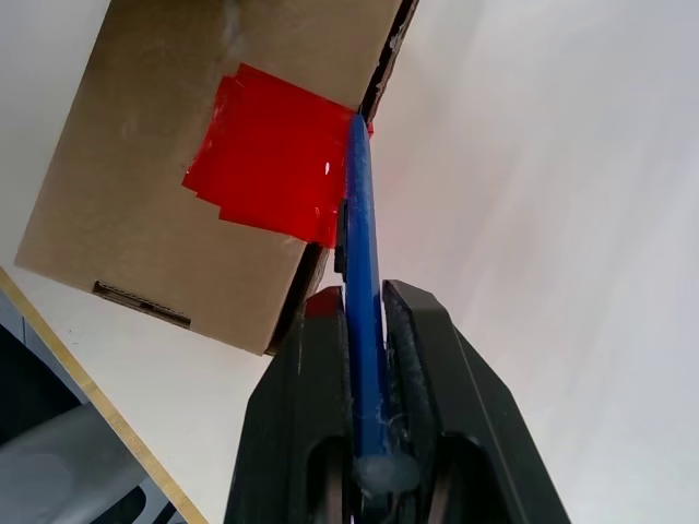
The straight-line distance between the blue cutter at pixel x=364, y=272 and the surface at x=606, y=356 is 18 cm.
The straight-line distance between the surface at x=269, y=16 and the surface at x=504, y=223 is 14 cm.
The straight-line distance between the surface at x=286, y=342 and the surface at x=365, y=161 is 6 cm.
